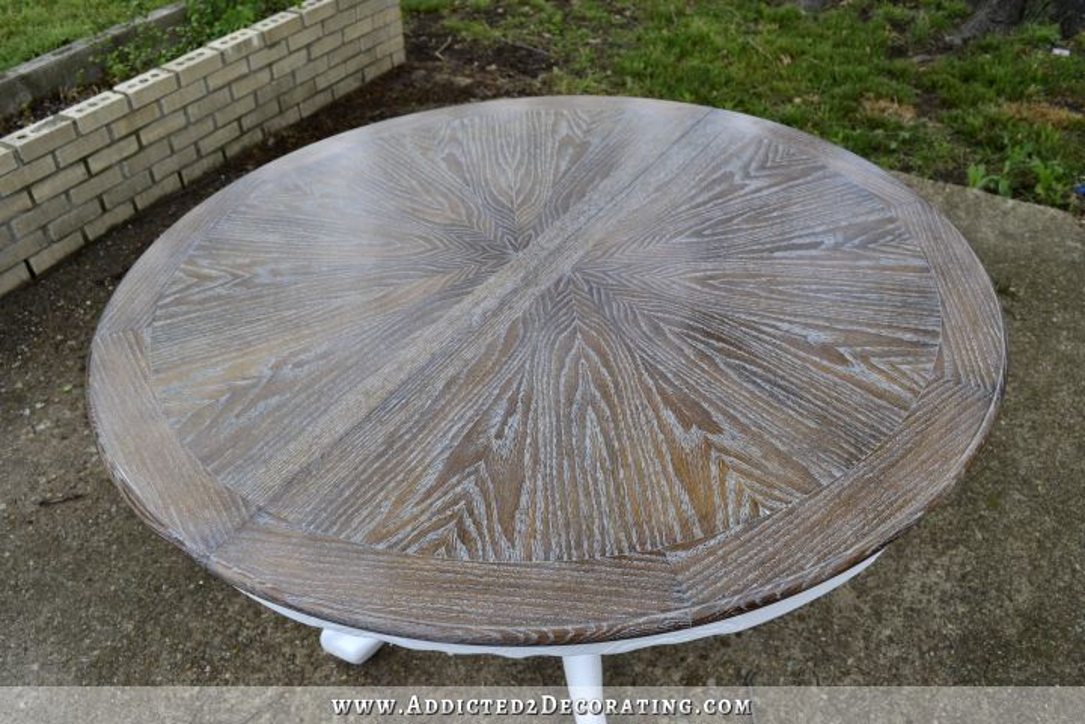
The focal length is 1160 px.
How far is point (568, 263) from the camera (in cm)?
182.6
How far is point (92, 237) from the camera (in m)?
2.823
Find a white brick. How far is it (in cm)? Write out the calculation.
Location: (97, 110)
Edge pixels: (65, 116), (127, 100)
Apparent size = √((127 − 65)² + (116 − 100)²) = 64 px
Real size ≈ 15.0 cm
Distance from the camera = focal length × real size / apparent size = 1160 × 15.0 / 64 = 271.9 cm
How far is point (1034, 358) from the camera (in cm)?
248.3
